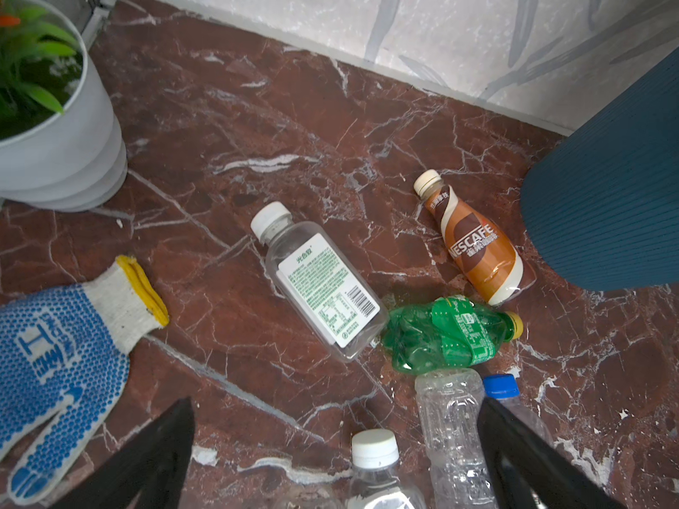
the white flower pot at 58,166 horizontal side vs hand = left
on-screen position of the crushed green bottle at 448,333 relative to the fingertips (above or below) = above
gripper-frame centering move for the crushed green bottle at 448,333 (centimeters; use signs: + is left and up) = [-11.7, -10.9]
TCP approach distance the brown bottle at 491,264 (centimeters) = 20.4
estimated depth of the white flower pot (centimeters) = 20.7
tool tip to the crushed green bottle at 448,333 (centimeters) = 22.8
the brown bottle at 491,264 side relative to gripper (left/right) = right
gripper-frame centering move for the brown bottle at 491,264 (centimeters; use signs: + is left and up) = [-16.9, -5.9]
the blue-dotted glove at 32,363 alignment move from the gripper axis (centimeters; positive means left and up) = [24.4, -9.1]
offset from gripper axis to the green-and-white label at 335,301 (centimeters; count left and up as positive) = [-0.3, -7.1]
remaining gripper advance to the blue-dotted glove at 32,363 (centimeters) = 11.2
